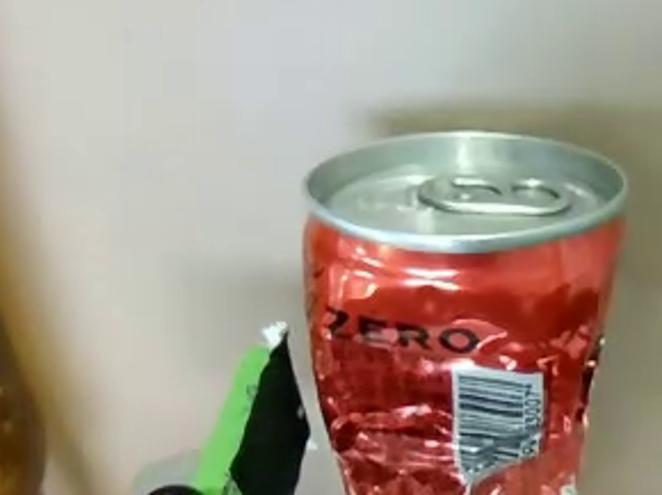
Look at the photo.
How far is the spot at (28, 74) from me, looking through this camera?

0.171 m

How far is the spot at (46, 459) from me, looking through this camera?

0.218 m

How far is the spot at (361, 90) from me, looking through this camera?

0.153 m

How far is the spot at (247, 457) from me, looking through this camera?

0.123 m

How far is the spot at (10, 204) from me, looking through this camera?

0.186 m

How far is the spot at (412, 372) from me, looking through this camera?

0.123 m

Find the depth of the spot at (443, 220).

0.119 m

